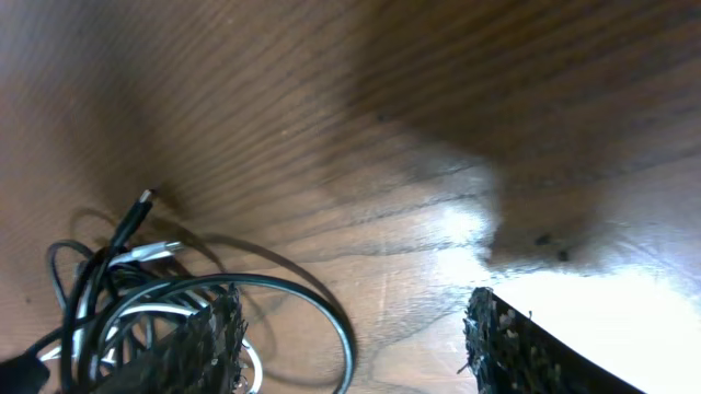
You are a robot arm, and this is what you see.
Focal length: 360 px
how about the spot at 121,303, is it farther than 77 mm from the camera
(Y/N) Y
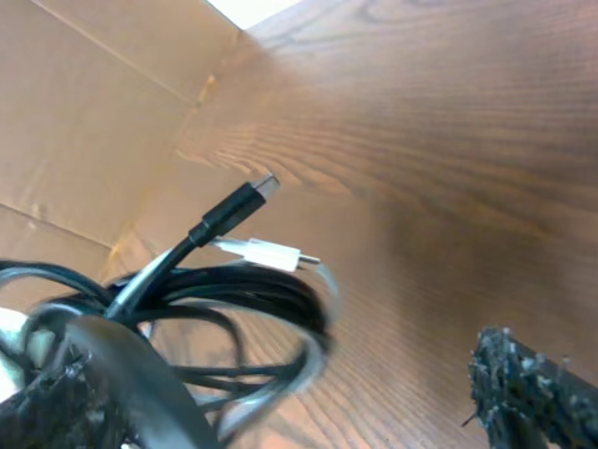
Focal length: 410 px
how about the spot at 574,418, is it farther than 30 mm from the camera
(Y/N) Y
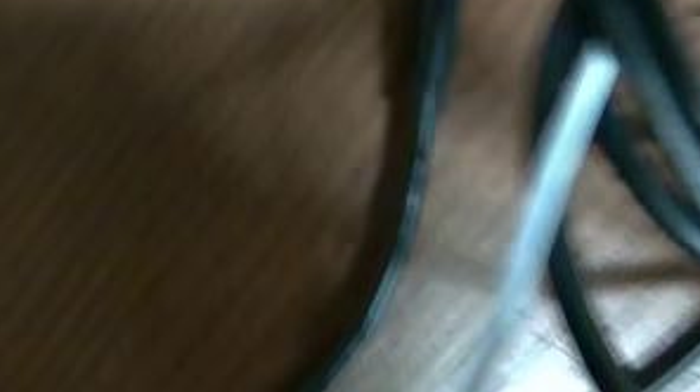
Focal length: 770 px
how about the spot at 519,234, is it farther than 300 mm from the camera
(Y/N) N
